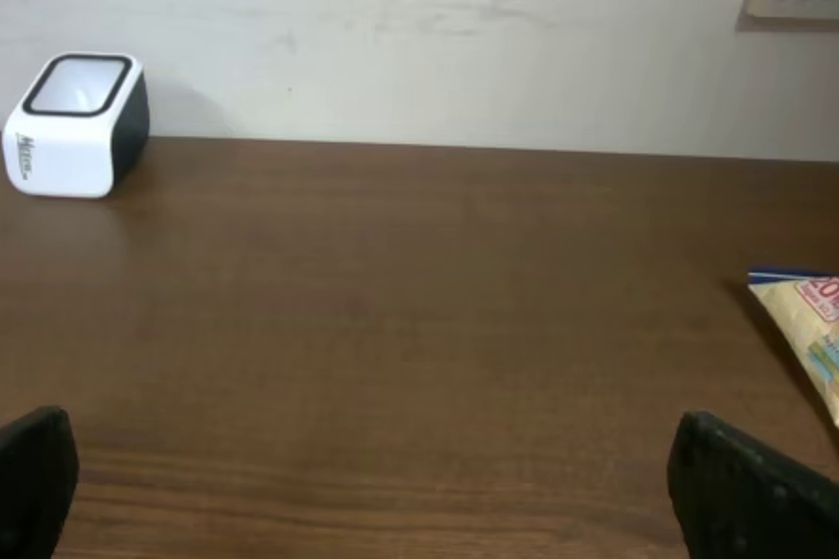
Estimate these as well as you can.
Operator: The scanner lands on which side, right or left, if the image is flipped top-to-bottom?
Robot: Left
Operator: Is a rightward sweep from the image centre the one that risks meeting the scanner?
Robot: No
